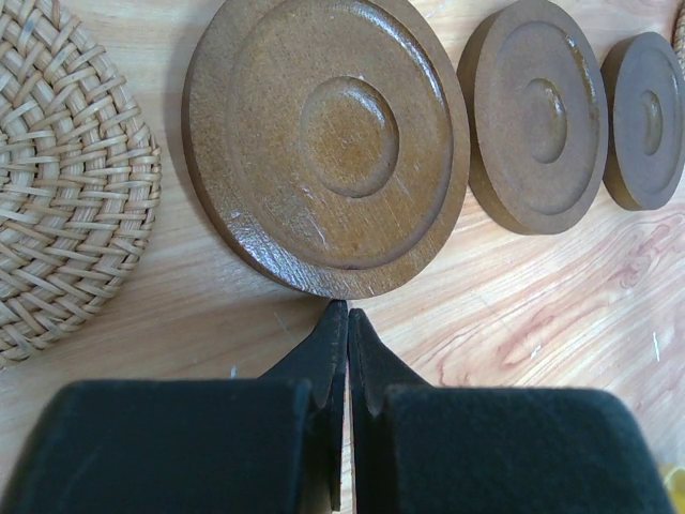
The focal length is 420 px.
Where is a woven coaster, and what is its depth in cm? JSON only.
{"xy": [79, 152], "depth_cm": 10.3}
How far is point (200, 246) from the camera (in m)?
0.125
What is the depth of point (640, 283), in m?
0.288
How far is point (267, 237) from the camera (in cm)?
12.6
